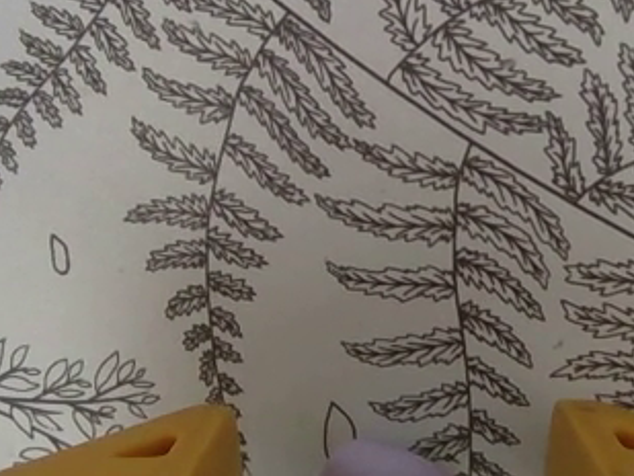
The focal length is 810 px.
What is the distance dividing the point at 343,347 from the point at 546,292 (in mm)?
25

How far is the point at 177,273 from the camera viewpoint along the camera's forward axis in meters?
0.10

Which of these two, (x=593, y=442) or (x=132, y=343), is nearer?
(x=593, y=442)

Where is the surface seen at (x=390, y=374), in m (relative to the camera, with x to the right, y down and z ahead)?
(0.009, 0.016, 0.097)

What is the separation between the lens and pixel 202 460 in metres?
0.08

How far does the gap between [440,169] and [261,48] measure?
24mm

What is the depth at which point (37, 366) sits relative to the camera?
107 mm

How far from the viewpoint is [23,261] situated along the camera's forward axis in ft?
0.34

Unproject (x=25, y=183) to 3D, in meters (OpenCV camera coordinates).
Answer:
(-0.035, -0.007, 0.100)

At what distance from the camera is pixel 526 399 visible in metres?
0.10

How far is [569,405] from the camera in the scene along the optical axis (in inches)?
3.55

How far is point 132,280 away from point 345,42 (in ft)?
0.13

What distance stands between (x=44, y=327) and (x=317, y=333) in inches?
1.37

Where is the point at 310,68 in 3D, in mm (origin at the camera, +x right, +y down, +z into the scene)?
(-1, -19, 89)

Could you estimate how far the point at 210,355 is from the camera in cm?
10.2

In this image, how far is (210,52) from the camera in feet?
0.30

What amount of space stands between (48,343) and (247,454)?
28mm

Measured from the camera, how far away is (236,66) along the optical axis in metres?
0.09
